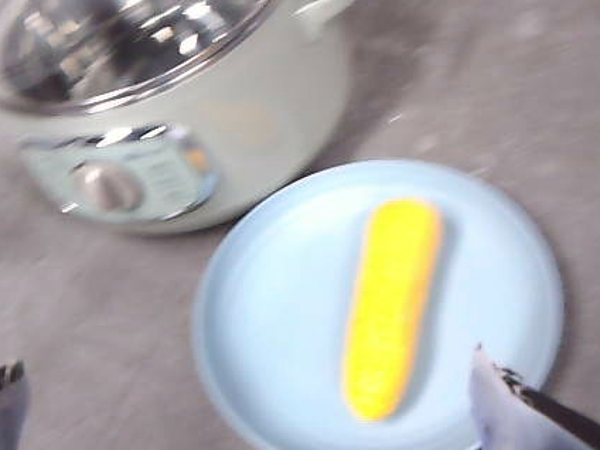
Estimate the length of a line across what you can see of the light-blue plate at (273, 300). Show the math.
Real span ≈ 19.9 cm
Edge pixels: (249, 441), (502, 194)
Span in pixels = sqrt((502 - 249)^2 + (441 - 194)^2) = 354 px
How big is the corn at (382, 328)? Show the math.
Real span ≈ 12.7 cm
Edge pixels: (363, 420), (411, 198)
Span in pixels = sqrt((411 - 363)^2 + (420 - 198)^2) = 227 px
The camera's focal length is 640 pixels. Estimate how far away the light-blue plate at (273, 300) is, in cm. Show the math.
Depth = focal length * real span / span in pixels = 640 * 19.9 / 354 = 36.0 cm
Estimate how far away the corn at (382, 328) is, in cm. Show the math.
Depth = focal length * real span / span in pixels = 640 * 12.7 / 227 = 35.8 cm
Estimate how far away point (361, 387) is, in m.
0.324
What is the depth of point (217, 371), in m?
0.371
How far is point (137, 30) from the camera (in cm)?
51.1
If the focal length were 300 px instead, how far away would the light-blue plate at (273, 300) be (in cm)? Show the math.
Depth = focal length * real span / span in pixels = 300 * 19.9 / 354 = 16.9 cm
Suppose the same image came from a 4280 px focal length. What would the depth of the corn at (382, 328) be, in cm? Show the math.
Depth = focal length * real span / span in pixels = 4280 * 12.7 / 227 = 239.5 cm
